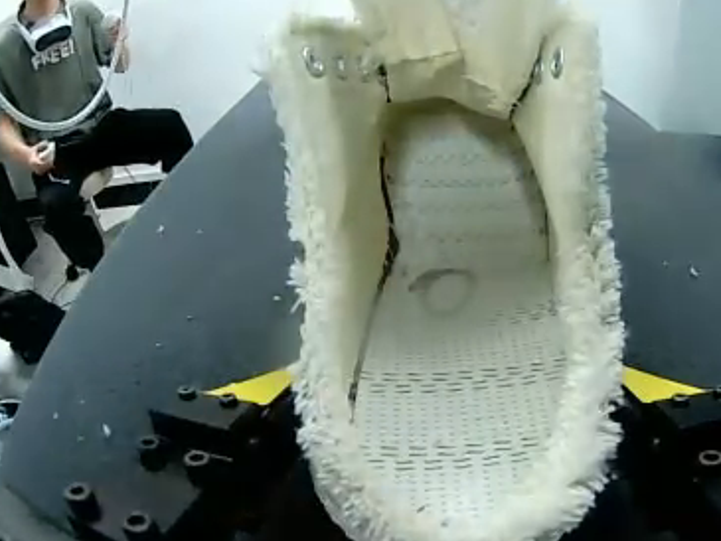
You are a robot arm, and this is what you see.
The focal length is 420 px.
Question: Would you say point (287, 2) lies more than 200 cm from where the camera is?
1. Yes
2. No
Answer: 2.

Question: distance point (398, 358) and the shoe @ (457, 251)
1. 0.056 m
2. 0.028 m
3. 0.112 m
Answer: 1.

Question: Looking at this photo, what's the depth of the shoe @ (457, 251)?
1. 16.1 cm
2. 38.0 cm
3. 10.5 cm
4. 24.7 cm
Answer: 1.

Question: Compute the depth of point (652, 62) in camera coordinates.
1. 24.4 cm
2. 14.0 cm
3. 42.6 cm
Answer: 1.

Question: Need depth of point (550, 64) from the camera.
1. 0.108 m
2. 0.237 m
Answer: 1.

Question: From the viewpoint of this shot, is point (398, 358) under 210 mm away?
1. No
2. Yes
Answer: 2.

